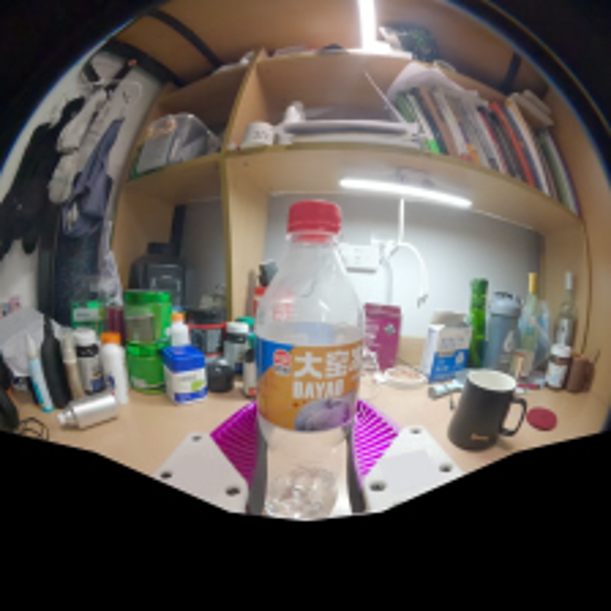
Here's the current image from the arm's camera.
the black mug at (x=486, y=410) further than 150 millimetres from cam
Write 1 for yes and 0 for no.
1

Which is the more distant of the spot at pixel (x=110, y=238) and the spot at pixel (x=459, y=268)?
spot at pixel (x=459, y=268)

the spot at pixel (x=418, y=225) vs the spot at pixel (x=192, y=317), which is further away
spot at pixel (x=418, y=225)

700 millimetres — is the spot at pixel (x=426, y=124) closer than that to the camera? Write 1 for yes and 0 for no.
1

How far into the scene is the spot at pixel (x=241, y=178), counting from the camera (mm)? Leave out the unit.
492

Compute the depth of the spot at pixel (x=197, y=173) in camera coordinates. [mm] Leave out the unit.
481

